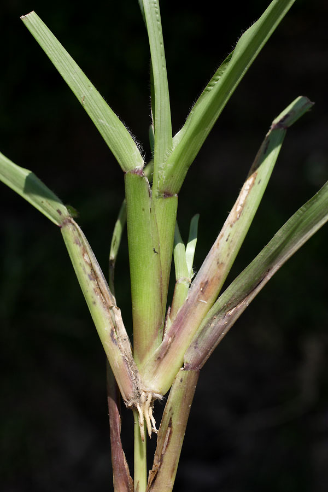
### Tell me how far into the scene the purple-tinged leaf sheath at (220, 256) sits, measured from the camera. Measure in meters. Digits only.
0.128

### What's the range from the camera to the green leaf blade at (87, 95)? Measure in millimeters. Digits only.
122

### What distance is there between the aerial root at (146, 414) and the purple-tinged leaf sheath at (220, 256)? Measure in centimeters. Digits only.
3.3

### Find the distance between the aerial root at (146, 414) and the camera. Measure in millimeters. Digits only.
124

